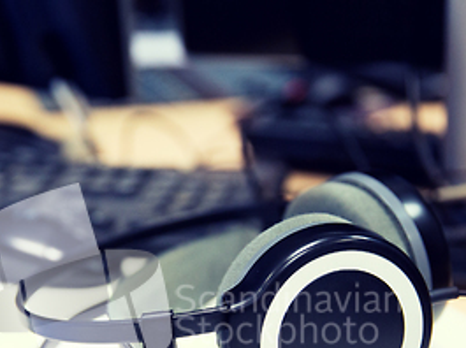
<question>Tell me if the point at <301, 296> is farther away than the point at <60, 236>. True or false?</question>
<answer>False</answer>
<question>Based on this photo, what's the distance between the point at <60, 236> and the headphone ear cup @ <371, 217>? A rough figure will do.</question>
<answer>20 cm</answer>
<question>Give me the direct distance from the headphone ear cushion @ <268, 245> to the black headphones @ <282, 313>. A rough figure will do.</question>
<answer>3 cm</answer>
